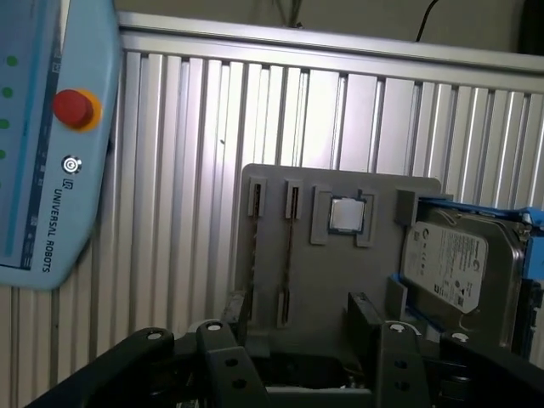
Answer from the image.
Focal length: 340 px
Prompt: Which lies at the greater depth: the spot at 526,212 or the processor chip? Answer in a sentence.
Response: Of the spot at 526,212 and the processor chip, the more remote from the camera is the processor chip.

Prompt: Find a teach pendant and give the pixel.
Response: 42,169

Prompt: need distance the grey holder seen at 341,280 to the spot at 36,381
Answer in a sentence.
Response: The distance from the grey holder seen at 341,280 to the spot at 36,381 is 0.343m.

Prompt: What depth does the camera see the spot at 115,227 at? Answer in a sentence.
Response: The z-distance from the camera to the spot at 115,227 is 0.344m.

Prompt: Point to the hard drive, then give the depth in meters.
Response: 455,264, 0.262m

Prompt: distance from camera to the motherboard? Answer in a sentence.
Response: I can't see the motherboard here.

